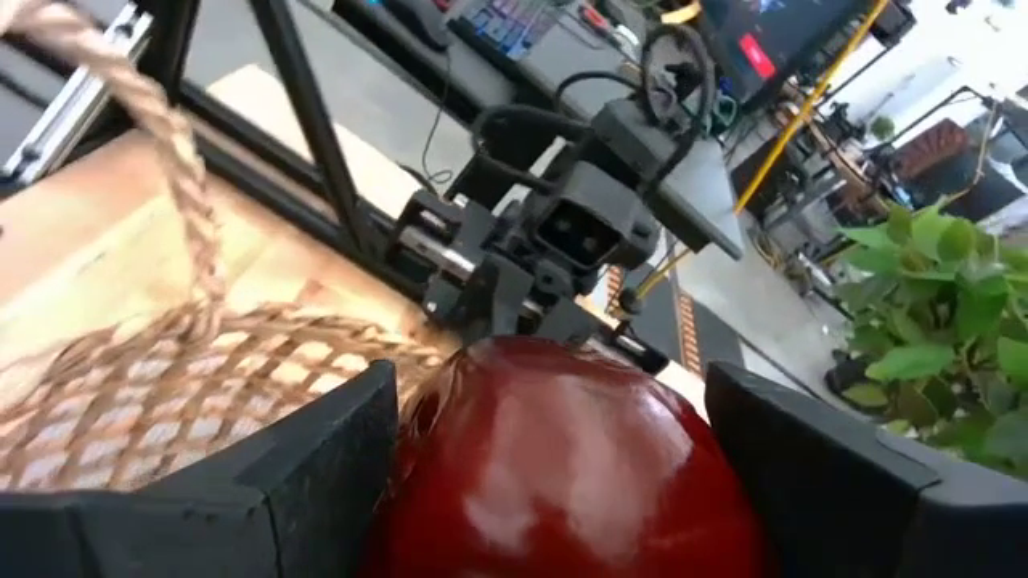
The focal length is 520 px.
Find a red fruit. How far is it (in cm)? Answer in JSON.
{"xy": [566, 479], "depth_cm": 7.5}
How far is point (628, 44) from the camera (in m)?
1.10
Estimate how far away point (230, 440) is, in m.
0.31
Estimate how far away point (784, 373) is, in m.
3.17
